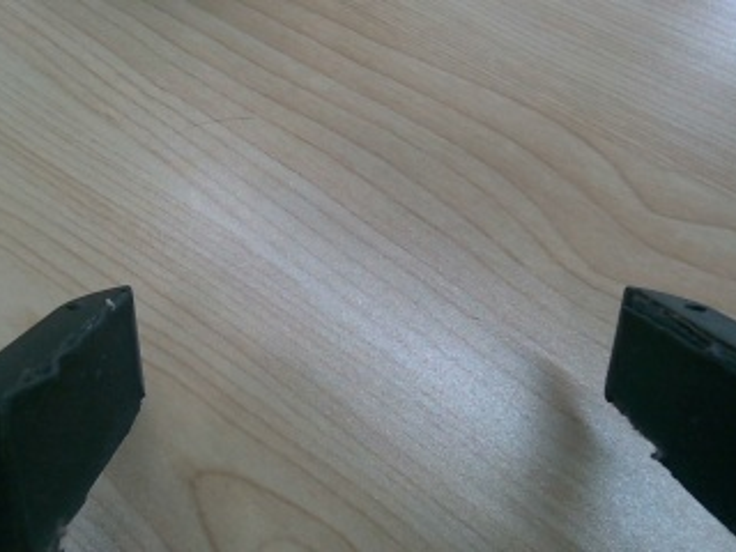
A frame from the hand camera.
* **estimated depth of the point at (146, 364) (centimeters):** 11.3
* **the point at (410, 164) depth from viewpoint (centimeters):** 14.0
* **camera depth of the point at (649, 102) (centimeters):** 15.1
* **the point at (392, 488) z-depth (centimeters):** 10.3
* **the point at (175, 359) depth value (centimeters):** 11.4
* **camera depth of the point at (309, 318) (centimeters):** 11.9
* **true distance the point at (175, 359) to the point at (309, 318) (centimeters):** 3.3
